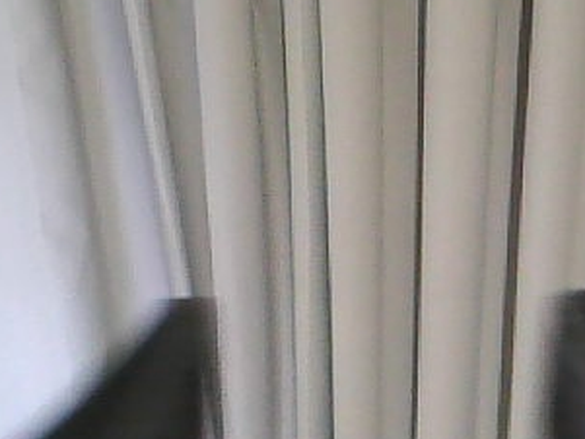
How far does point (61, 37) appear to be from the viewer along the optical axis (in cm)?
97.3

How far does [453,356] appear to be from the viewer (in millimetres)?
1163

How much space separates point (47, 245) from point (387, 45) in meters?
0.41

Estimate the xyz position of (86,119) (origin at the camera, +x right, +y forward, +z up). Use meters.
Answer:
(-0.213, 1.024, 0.105)

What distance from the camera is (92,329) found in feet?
3.57

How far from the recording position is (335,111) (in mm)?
1006

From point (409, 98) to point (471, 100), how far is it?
0.249ft

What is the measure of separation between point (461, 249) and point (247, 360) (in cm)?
30.0

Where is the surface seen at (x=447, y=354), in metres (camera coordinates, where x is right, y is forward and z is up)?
(0.186, 1.160, -0.161)

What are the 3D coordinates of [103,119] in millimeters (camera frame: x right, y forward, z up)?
(-199, 1045, 108)

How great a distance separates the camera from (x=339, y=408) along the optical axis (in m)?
1.20

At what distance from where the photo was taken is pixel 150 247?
1133 mm

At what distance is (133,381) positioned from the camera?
9.6 centimetres

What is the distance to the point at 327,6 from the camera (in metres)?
0.95

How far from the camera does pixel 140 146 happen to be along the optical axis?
3.528 ft

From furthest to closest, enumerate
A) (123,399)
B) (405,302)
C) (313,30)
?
(405,302), (313,30), (123,399)

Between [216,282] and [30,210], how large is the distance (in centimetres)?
23.2

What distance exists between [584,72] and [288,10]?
0.31 metres

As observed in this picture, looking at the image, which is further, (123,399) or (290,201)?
(290,201)

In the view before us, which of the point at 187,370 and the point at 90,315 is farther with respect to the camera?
the point at 90,315

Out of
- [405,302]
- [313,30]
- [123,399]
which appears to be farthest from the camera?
[405,302]

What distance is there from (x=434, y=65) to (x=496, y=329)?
365 mm

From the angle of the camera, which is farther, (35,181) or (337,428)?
(337,428)
